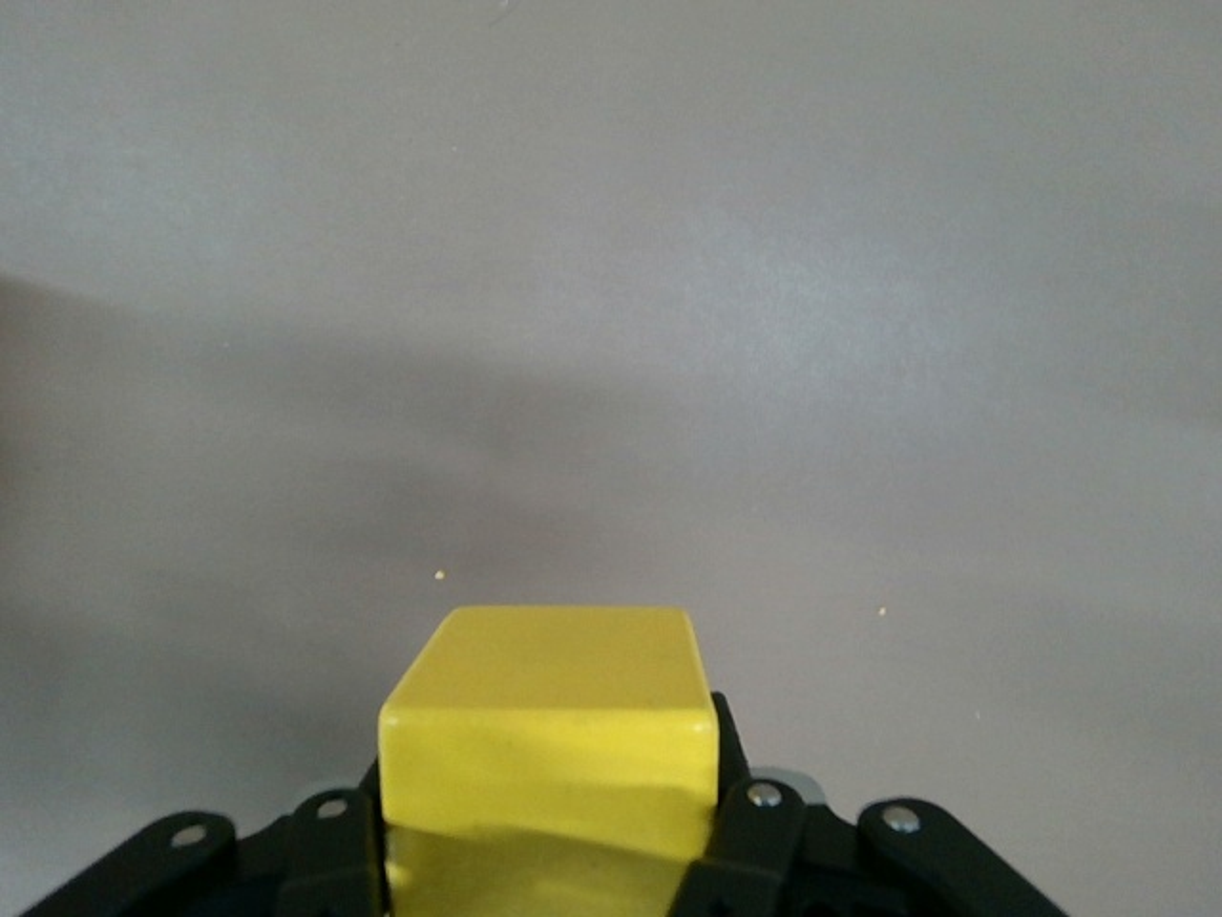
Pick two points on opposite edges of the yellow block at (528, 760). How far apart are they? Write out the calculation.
Actual size: about 4.9 cm
Edges: (381, 762), (717, 758)
Size in the image = sqrt((717 - 381)^2 + (762 - 758)^2) = 336 px
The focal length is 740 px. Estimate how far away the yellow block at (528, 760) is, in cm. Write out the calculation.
Distance from the camera = focal length * actual size / size in the image = 740 * 4.9 / 336 = 10.8 cm
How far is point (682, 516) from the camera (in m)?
0.398
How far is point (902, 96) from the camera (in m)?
0.359
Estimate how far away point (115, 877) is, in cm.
9.6
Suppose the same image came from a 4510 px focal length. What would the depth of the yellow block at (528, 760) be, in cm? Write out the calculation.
Distance from the camera = focal length * actual size / size in the image = 4510 * 4.9 / 336 = 65.8 cm
